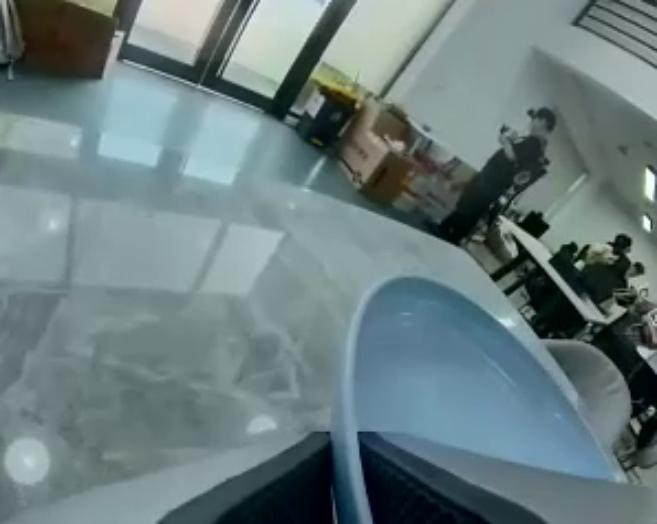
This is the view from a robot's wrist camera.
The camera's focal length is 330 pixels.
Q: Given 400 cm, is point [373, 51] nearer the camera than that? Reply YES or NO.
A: YES
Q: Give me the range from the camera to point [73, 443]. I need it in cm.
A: It's 12.9 cm away.
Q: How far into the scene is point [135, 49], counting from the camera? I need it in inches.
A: It's roughly 85.3 in from the lens.
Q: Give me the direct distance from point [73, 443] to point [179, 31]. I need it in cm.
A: 304.7 cm
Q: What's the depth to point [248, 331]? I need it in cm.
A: Somewhere near 24.7 cm.
